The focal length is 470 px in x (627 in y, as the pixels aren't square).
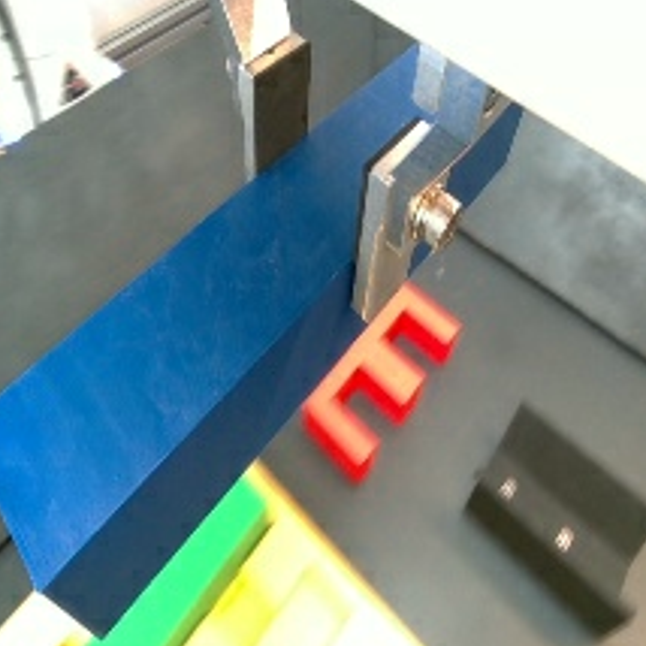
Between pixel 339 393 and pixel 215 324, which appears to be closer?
pixel 215 324

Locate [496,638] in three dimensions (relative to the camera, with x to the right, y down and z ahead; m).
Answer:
(0.133, 0.183, 0.368)

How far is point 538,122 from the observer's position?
53.7 cm

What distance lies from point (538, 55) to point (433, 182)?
55 mm

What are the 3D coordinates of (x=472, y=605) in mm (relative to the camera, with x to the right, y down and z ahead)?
(118, 168, 379)

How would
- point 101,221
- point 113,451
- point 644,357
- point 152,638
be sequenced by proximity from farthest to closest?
point 644,357 > point 101,221 > point 152,638 > point 113,451

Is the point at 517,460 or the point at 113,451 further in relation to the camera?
the point at 517,460

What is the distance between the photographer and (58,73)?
19.69 inches

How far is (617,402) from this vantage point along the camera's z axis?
18.90 inches

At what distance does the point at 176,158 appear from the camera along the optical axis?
18.59 inches

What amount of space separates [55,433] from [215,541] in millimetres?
222

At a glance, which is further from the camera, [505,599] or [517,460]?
[517,460]

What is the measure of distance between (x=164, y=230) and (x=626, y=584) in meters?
0.468

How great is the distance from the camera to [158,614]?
288 millimetres

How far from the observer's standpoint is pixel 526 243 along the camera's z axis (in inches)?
21.83

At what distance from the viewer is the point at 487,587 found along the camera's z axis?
38.7 centimetres

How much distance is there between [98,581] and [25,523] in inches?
0.80

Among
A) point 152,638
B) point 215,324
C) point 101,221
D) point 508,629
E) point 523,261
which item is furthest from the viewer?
point 523,261

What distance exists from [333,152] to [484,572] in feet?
1.072

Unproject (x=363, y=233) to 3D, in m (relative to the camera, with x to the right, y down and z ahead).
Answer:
(0.011, -0.018, 0.133)

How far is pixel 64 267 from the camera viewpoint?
40.8 centimetres

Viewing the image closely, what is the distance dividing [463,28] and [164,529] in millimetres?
111

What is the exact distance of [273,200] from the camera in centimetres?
15.4
